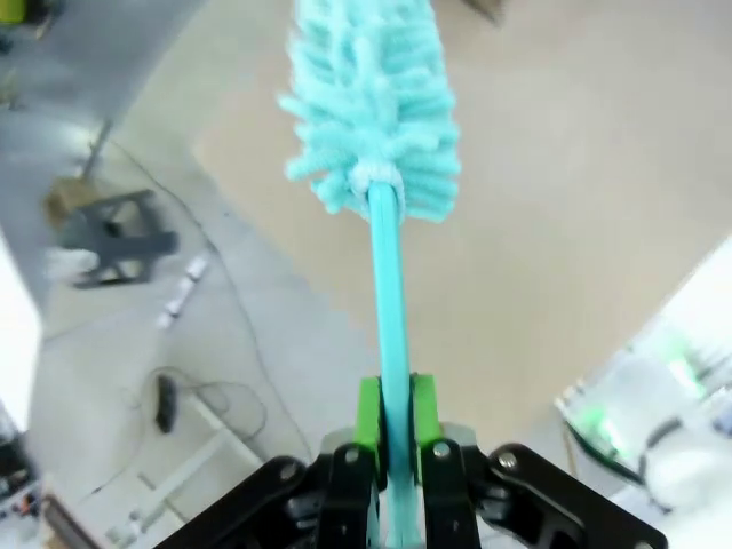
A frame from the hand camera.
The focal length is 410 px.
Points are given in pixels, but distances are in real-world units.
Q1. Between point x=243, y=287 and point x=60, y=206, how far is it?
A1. about 1.08 meters

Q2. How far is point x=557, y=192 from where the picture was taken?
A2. about 0.43 meters

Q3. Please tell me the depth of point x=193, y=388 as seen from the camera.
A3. about 1.80 meters

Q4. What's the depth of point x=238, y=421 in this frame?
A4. about 1.77 meters

